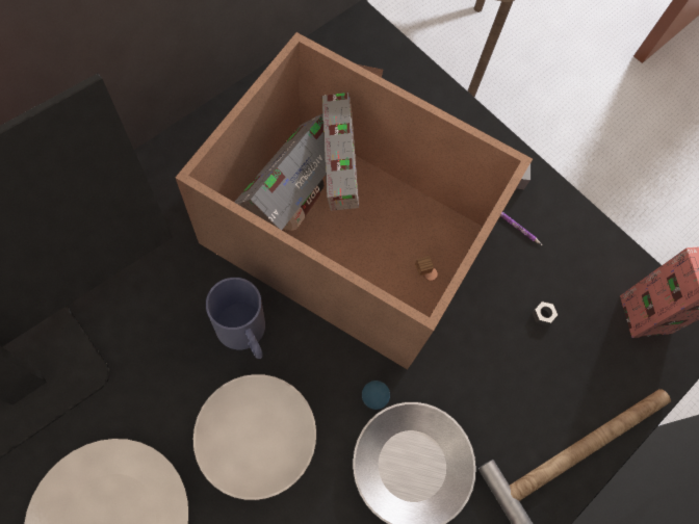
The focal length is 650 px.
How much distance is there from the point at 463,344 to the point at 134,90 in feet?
2.164

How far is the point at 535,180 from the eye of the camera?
3.851 ft

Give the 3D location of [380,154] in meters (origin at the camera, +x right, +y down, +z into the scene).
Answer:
(0.053, -0.184, 1.117)

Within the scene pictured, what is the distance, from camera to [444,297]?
0.842 m

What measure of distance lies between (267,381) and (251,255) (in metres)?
0.189

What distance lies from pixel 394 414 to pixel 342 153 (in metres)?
0.396

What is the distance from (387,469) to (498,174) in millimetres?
470

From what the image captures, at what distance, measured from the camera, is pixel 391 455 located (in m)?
0.972

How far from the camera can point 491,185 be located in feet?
3.331

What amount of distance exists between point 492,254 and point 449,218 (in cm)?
9.5

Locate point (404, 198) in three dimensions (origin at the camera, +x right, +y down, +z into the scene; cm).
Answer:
(9.6, -11.2, 113.9)

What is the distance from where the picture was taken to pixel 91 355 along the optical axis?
99.2 cm

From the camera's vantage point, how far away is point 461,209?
112.1cm

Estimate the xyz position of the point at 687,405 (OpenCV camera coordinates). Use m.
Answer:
(0.877, 0.374, 1.696)

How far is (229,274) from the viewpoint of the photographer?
1.067 metres

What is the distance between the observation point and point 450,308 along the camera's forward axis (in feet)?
3.514

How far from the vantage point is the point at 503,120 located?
6.547ft

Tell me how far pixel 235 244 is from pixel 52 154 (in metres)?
0.370
